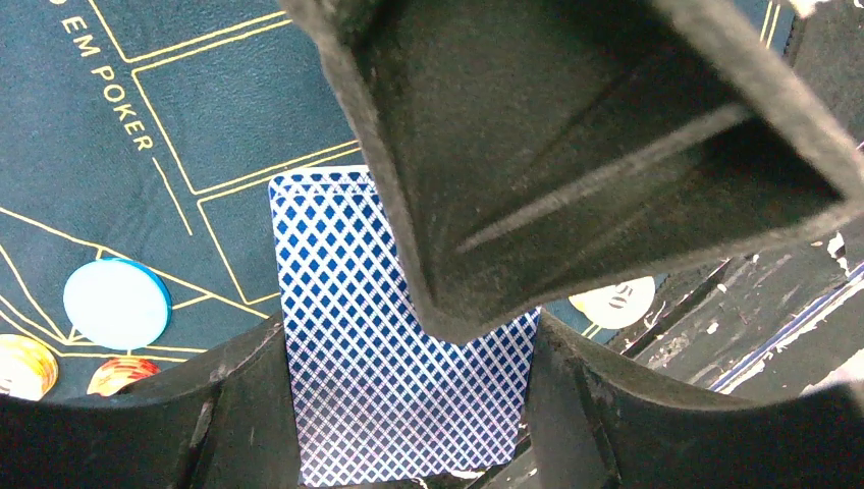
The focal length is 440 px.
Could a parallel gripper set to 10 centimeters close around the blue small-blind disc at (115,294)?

yes

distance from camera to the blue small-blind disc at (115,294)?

~22.0 centimeters

